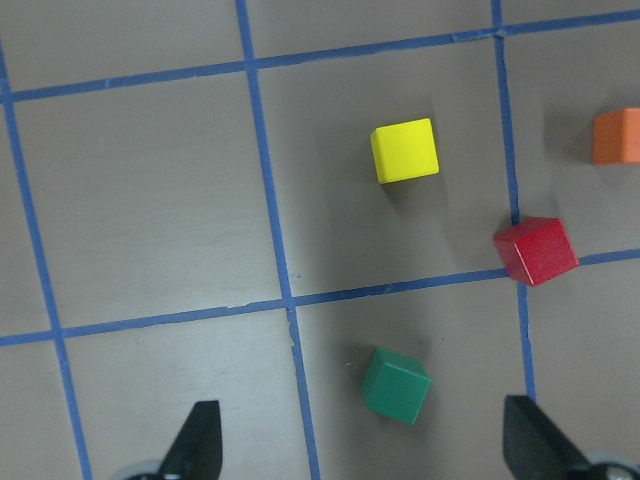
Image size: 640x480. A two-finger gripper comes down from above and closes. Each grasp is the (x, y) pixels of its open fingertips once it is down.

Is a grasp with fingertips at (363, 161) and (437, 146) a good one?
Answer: Yes

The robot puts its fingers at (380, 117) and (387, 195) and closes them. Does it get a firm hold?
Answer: Yes

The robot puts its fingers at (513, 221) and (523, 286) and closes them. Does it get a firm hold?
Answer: Yes

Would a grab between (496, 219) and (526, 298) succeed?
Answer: Yes

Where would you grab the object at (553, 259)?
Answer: [[511, 212], [550, 286]]

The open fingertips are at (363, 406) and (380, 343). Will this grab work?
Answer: Yes

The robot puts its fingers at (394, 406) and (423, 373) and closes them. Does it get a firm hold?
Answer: No

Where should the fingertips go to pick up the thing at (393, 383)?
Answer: [[373, 416], [406, 343]]

